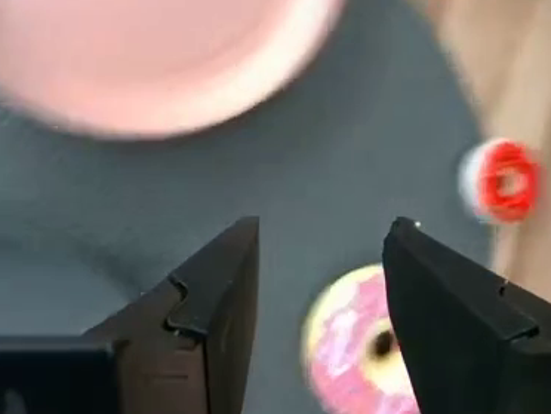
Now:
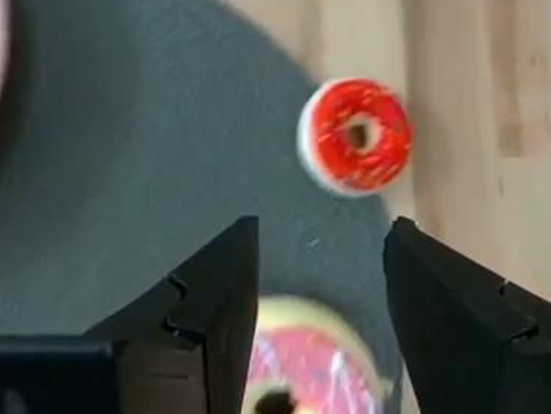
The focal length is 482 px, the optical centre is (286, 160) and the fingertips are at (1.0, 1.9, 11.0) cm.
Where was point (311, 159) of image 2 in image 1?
[476, 186]
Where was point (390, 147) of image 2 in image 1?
[524, 198]
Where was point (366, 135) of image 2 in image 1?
[506, 185]
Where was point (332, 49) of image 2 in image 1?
[504, 118]
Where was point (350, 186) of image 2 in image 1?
[492, 214]
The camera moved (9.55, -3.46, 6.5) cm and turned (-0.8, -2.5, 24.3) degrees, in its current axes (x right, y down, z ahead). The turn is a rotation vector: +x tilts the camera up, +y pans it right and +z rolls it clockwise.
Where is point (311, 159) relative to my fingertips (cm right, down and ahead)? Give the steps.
Match in image 1: (476, 186)
Lens distortion: small
Corrected for the turn = (476, 186) rotated by (0.8, 2.5, -24.3) degrees = (493, 93)
Parallax in x = 493 - 311 = 182 px
Pixels from centre = 493 - 286 = 207 px
Depth = (focal length × move right - pixels from centre × move ahead) / parallax = (482 × 9.55 - 207 × 6.5) / 182 = (4603.1 - 1345.5) / 182 = 3257.6 / 182 = 17.9 cm
Right of the camera = (x - centre x) × depth / focal length = (311 - 286) × 17.9 / 482 = 0.9 cm
Down from the camera = (y - centre y) × depth / focal length = (159 - 160) × 17.9 / 482 = 0.0 cm
Offset = (right, down, depth) - fingertips = (0.9, 0.0, 17.9) - (1.0, 1.9, 11.0) = (-0.1, -1.9, 6.9) cm
Would the fingertips close on that exact spot? no
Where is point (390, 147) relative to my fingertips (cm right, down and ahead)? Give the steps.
Match in image 1: (524, 198)
Lens distortion: small
Corrected for the turn = (524, 198) rotated by (0.8, 2.5, -24.3) degrees = (543, 84)
Parallax in x = 543 - 390 = 153 px
Pixels from centre = 543 - 286 = 257 px
Depth = (focal length × move right - pixels from centre × move ahead) / parallax = (482 × 9.55 - 257 × 6.5) / 153 = (4603.1 - 1670.5) / 153 = 2932.6 / 153 = 19.2 cm
Right of the camera = (x - centre x) × depth / focal length = (390 - 286) × 19.2 / 482 = 4.1 cm
Down from the camera = (y - centre y) × depth / focal length = (147 - 160) × 19.2 / 482 = -0.5 cm
Offset = (right, down, depth) - fingertips = (4.1, -0.5, 19.2) - (1.0, 1.9, 11.0) = (3.1, -2.4, 8.2) cm
Would the fingertips close on that exact spot? no
